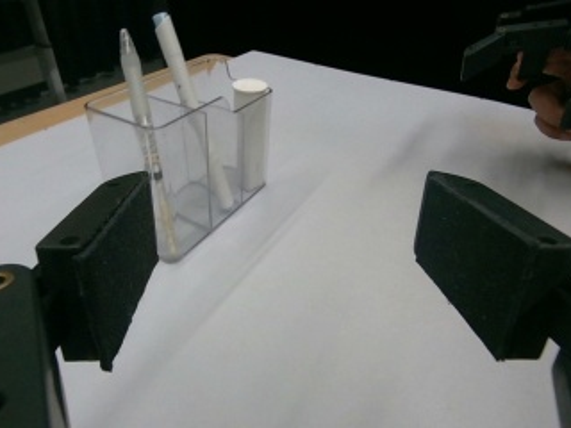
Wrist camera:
### Give the 3D distance separating the surface at (x=100, y=41) and the surface at (x=550, y=311). No need to be exact. Spell it out.
Two hundred eighty-three centimetres

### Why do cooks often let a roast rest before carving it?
Resting lets the juices settle back into the meat, so less runs out when it is cut.

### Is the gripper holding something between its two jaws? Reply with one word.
No

### what is distance between the stout white cylinder at (x=252, y=134) and the surface at (x=386, y=173)
No need to be exact. Spell it out.
Fifteen centimetres

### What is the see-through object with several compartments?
It is a clear plastic desk organizer.

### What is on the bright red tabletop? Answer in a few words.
The tabletop is white, not red.

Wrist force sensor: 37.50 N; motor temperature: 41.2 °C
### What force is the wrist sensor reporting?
The wrist force sensor reports 37.50 N.

